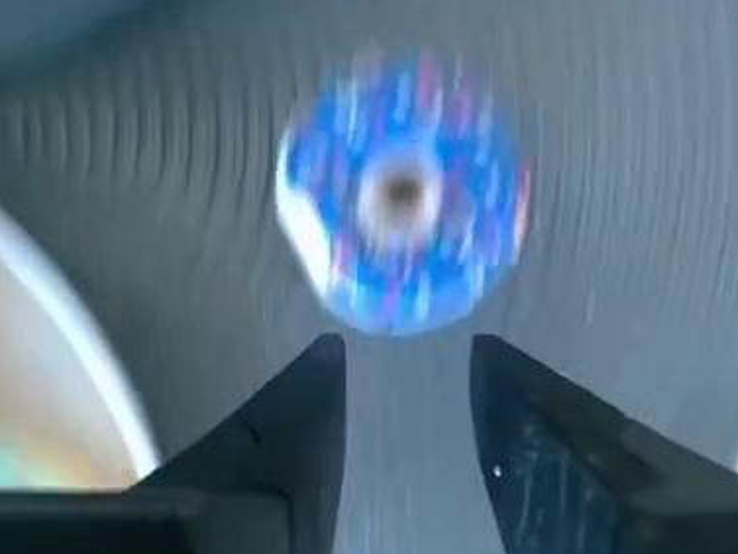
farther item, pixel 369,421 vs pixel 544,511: Pixel 369,421
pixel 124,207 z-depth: 137mm
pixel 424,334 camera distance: 142mm
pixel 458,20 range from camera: 138mm
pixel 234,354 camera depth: 141mm
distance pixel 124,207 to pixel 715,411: 140mm
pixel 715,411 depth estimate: 147mm
